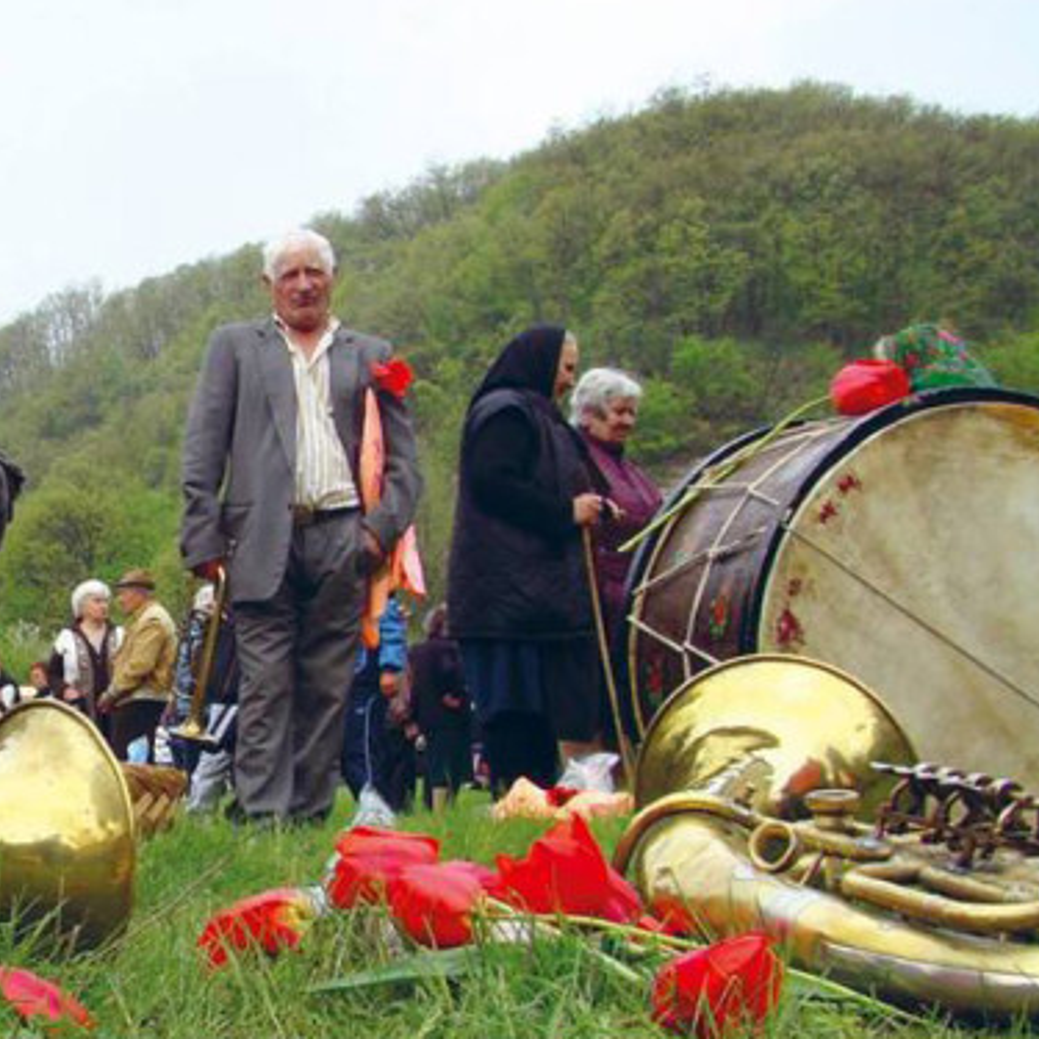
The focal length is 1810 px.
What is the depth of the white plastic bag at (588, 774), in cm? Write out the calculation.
Endpoints: (558, 779), (616, 782)
Physical size ≈ 19.8 cm
Apparent size = √((616 - 558)² + (782 - 779)²) = 58 px
Distance = focal length × physical size / apparent size = 1810 × 19.8 / 58 = 617.9 cm
